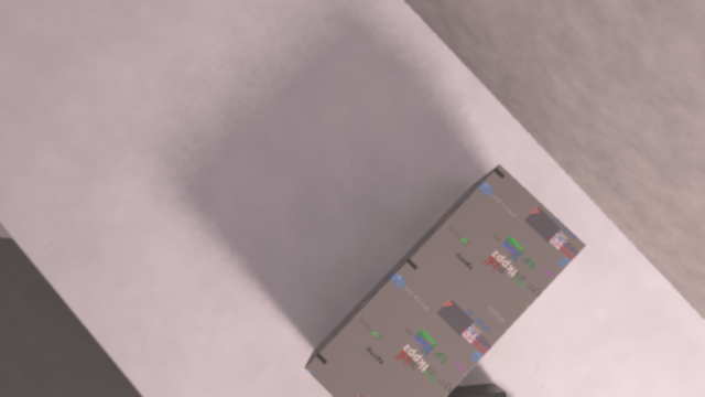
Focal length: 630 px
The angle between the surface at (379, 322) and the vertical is 90°.
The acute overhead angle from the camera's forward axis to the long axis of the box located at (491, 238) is 45°.
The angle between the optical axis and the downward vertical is 7°.
